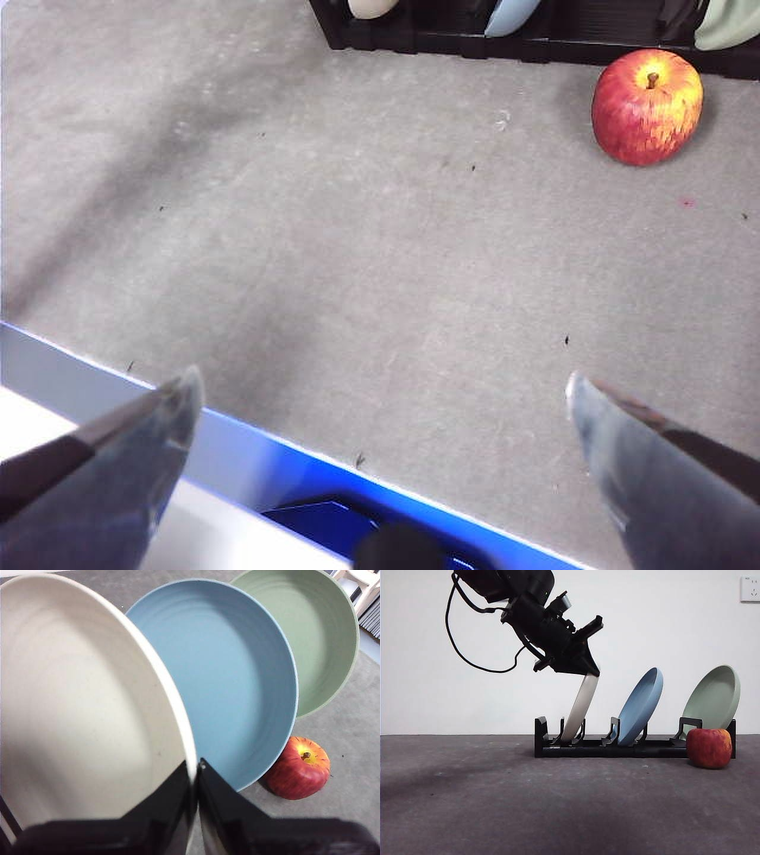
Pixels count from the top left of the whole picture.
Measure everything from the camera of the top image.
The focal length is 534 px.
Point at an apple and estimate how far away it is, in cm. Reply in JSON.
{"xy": [648, 105], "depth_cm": 34.9}
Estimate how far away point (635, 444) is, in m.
0.106
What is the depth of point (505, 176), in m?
0.429
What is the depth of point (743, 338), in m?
0.332
